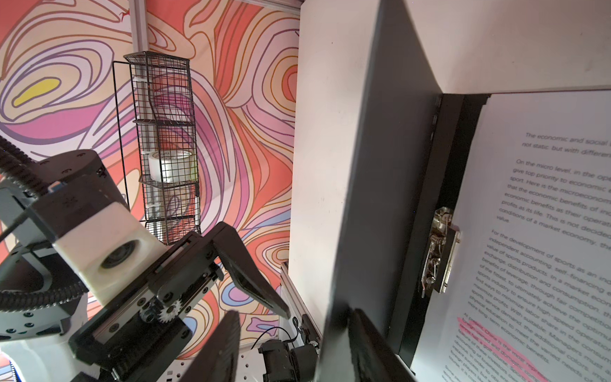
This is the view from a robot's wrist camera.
The spot at pixel (495, 292) or the spot at pixel (226, 374): which one is farther away from the camera?
the spot at pixel (495, 292)
Depth reading at the metal spine clip at pixel (441, 252)? Roughly is fine.
approx. 26 centimetres
quick check: the spot at pixel (543, 315) or the spot at pixel (446, 153) closer to cam?
the spot at pixel (543, 315)
Depth of the spot at pixel (486, 343) from the viewer? Roughly is fine.
approx. 23 centimetres
